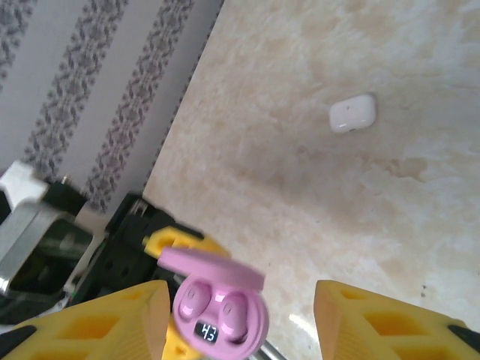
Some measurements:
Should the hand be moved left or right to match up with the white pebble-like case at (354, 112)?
For the white pebble-like case at (354, 112), it's right.

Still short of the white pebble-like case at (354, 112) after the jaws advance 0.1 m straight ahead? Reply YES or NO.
YES

